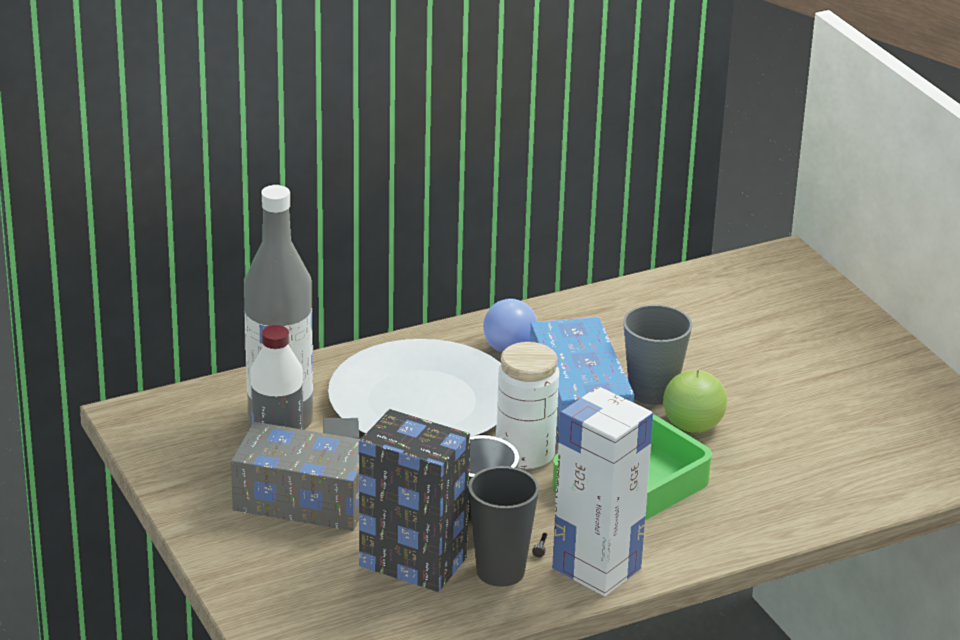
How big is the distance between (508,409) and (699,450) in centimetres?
22.2

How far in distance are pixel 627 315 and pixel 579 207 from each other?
1.643ft

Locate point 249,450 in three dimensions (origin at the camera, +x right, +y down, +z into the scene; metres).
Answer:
(-0.252, 0.143, 2.682)

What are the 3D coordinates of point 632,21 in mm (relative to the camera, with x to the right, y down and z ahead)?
(202, -395, 3242)

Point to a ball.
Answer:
[508, 324]

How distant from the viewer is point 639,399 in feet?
9.518

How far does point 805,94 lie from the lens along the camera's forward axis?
4.963m

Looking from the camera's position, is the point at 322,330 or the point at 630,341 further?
the point at 322,330

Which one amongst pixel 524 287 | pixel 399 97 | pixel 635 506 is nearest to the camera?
pixel 635 506

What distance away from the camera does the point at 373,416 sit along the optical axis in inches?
112.30

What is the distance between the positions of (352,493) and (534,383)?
24.0 centimetres

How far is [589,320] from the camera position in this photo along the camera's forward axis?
292.9cm

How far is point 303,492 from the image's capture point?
266.4cm

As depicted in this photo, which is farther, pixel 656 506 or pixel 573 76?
pixel 573 76

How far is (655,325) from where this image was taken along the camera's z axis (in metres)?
2.914

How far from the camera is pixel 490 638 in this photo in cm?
252.8

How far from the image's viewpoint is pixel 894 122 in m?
2.979

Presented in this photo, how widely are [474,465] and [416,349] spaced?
0.298 meters
